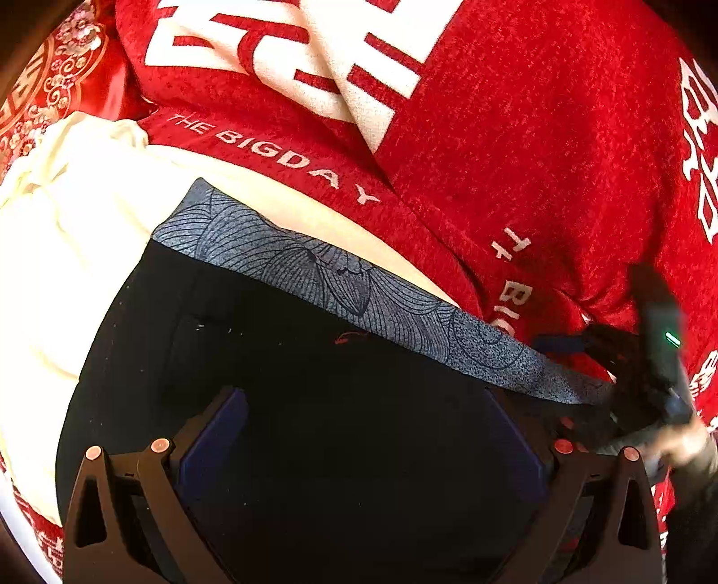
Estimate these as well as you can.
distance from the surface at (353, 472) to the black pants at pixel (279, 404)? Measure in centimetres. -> 5.4
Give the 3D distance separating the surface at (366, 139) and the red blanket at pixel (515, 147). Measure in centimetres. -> 13.7
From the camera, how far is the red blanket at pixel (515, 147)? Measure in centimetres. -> 19.2
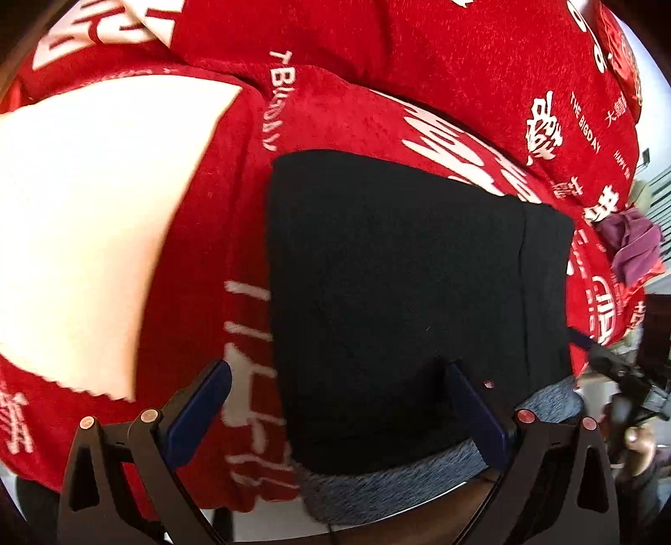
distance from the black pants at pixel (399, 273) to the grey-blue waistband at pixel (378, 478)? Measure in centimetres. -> 9.0
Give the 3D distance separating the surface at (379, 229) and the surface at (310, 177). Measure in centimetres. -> 4.7
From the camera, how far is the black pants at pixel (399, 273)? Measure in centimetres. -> 11.2
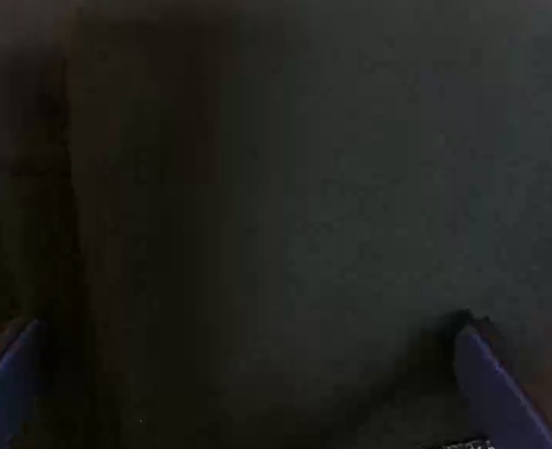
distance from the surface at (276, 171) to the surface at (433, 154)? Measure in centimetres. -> 3.8
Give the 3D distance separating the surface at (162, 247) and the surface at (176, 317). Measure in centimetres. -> 1.5
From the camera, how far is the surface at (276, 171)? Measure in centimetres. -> 10.6
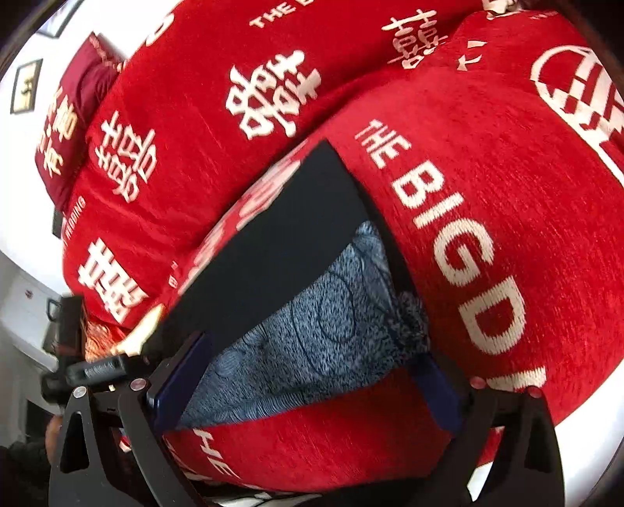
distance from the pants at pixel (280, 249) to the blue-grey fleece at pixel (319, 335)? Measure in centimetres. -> 6.8
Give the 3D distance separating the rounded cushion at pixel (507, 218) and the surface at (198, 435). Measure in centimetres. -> 33.9
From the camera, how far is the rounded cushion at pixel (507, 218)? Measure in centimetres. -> 9.3
